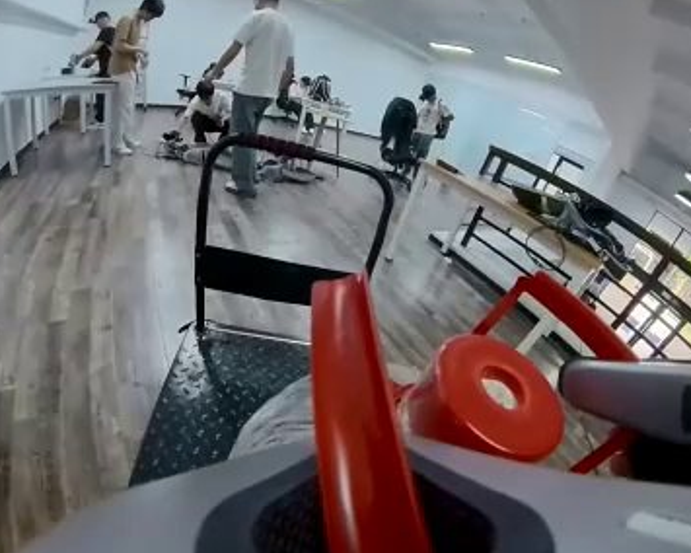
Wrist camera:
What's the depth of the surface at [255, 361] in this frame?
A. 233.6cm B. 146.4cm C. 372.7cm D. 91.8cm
D.
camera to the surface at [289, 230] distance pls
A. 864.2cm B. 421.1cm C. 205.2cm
C.
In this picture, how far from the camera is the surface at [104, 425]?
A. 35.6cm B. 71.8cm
B.
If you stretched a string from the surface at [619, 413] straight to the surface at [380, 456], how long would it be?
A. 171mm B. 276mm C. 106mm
C.
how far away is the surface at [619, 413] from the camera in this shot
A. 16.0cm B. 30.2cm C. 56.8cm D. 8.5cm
D.
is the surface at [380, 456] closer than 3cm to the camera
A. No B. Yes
A.
